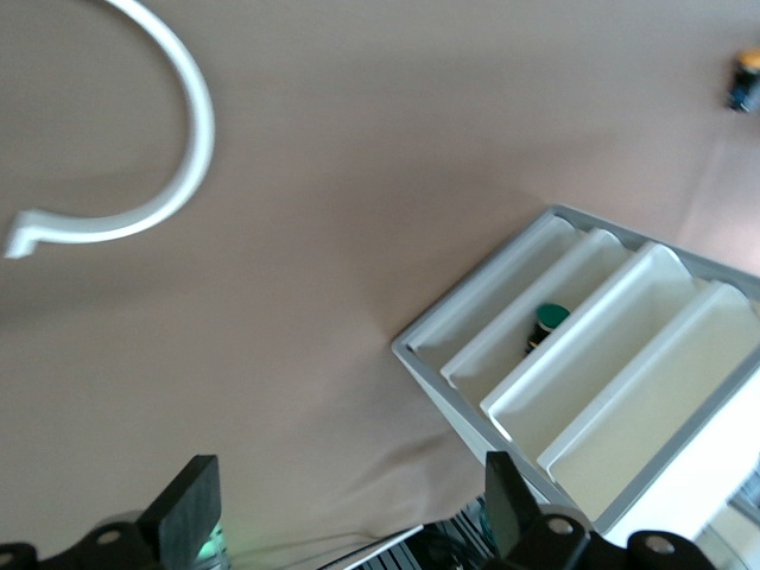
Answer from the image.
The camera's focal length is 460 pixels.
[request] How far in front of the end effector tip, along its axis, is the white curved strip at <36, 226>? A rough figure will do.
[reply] Estimated 14 centimetres.
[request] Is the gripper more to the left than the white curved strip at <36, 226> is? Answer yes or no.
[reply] no
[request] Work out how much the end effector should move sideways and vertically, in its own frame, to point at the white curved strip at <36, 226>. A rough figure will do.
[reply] It's 22 centimetres to the left and 9 centimetres up in the gripper's frame.
